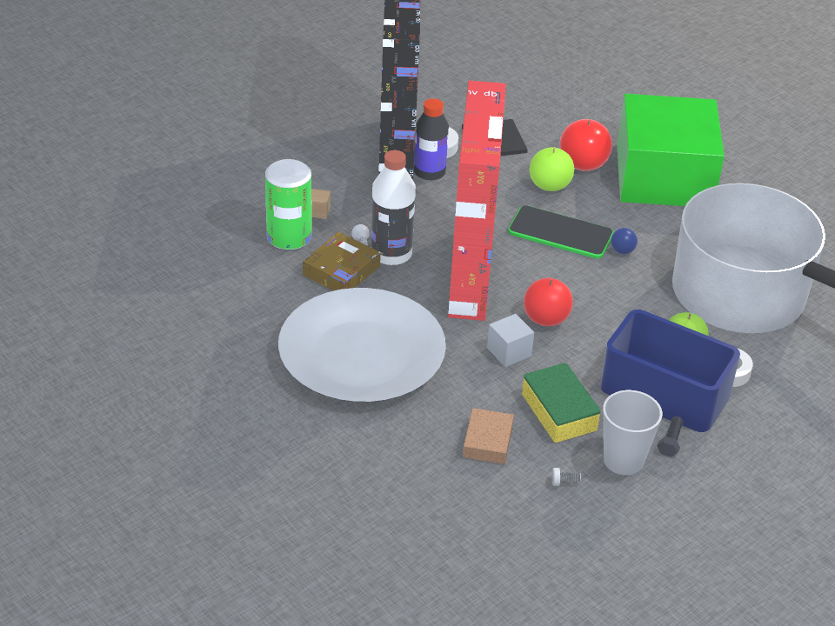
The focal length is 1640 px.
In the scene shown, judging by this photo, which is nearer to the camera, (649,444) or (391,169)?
(649,444)

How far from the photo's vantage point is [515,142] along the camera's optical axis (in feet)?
8.561

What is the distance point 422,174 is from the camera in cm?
253.4

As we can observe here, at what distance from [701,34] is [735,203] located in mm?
598

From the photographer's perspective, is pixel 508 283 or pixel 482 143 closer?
pixel 482 143

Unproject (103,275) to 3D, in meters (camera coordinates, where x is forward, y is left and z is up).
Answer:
(2.338, 0.449, 0.054)

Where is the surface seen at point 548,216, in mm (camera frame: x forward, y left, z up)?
(2467, -197, 145)

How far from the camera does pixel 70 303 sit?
2291 millimetres

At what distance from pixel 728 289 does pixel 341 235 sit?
1.837 ft

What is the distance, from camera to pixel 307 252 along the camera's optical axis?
239.4 centimetres

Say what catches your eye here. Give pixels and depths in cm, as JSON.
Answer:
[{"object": "bulb", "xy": [361, 234], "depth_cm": 239.8}]

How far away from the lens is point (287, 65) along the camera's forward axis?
2.760 metres

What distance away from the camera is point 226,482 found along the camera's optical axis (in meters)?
2.051

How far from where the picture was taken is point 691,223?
237.4cm

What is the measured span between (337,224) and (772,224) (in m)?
0.641

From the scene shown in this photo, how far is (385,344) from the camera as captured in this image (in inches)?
88.47

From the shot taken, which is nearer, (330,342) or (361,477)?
(361,477)

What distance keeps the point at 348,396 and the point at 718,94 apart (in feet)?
3.185
